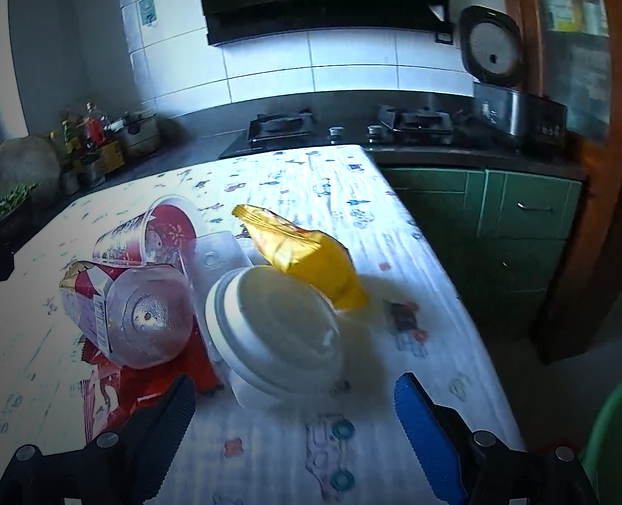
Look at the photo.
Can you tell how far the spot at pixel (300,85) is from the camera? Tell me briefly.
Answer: That's 1104 mm.
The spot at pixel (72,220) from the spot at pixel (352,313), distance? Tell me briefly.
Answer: It's about 663 mm.
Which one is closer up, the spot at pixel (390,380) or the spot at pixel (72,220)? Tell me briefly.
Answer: The spot at pixel (390,380) is the nearer one.
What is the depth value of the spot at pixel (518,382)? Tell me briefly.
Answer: Around 911 mm.
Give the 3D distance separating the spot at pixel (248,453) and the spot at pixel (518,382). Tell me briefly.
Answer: Straight line: 1180 mm.
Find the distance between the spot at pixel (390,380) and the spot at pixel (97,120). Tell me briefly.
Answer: Around 1165 mm.
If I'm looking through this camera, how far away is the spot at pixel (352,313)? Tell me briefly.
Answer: 238 mm, roughly.
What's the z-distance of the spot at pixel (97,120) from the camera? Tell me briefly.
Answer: Approximately 833 mm.
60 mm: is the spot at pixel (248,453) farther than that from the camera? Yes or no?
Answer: Yes
